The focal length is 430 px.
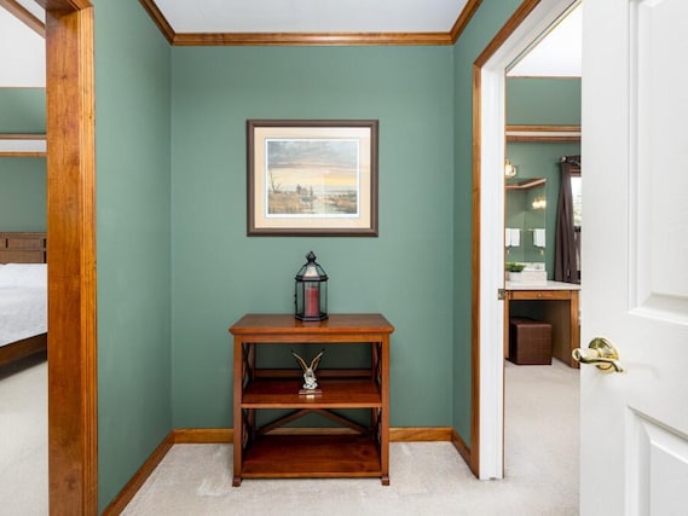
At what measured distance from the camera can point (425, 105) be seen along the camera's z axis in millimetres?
2672

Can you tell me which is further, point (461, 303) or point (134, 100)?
point (461, 303)

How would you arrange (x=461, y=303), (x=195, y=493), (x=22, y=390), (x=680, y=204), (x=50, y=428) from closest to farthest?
(x=680, y=204), (x=50, y=428), (x=195, y=493), (x=461, y=303), (x=22, y=390)

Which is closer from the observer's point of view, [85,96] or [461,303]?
[85,96]

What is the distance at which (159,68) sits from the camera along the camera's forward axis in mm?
2397

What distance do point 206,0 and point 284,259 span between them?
4.81 feet

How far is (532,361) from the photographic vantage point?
437 cm

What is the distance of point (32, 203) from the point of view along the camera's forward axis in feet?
15.9

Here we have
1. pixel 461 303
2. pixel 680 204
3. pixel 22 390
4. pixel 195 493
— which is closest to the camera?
pixel 680 204

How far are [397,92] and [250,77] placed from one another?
902mm

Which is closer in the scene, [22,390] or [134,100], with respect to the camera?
[134,100]

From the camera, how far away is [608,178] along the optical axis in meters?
0.95

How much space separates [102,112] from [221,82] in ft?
3.31

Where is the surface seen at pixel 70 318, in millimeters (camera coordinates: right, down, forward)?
(-1044, 231, 1613)

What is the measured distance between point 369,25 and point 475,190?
1172 millimetres

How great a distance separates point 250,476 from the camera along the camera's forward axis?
216 cm

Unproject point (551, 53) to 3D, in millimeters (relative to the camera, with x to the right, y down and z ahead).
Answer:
(1545, -1520, 3262)

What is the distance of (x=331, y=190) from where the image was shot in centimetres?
266

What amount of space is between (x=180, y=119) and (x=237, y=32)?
0.62 metres

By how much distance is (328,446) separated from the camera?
2.44 meters

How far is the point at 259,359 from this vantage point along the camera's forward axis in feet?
8.67

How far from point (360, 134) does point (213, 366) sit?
169 centimetres

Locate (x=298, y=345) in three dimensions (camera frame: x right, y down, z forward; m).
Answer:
(-0.29, 0.54, 2.66)
